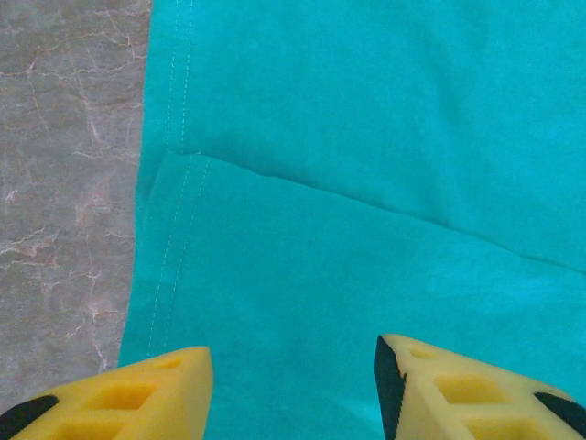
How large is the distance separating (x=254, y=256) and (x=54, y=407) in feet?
0.33

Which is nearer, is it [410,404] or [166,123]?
[410,404]

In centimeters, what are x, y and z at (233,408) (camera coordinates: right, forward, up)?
(-2.4, 15.3, -8.0)

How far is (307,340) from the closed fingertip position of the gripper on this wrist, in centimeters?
6.7

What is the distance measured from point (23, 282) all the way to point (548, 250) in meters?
0.23

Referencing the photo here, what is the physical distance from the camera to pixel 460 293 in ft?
0.54

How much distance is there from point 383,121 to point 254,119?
0.06 m

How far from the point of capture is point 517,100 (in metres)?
0.17

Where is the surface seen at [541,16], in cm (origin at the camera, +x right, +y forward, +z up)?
(11.9, 16.8, 9.6)

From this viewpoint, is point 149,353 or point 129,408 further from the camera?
point 149,353

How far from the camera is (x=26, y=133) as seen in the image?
0.15 m

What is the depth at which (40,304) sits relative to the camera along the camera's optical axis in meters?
0.15

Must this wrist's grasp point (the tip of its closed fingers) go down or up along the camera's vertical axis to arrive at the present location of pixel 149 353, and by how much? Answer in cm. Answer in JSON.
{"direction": "down", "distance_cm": 2.1}

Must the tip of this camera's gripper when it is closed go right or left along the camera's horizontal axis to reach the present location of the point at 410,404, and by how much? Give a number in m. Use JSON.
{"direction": "right", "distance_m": 0.022}

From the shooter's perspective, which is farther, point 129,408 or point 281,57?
point 281,57

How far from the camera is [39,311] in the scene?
14.9cm

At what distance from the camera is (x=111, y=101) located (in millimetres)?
152

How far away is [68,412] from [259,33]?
15.1 cm

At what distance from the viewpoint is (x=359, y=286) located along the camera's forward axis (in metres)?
0.16

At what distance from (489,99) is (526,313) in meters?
0.10

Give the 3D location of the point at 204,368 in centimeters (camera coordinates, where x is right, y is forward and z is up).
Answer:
(-2.0, 8.7, -3.6)

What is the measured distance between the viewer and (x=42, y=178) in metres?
0.15

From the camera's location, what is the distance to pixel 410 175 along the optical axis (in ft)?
0.53

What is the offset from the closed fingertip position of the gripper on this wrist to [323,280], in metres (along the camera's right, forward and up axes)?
(0.014, 0.066, 0.008)

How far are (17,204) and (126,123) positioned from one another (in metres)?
0.06
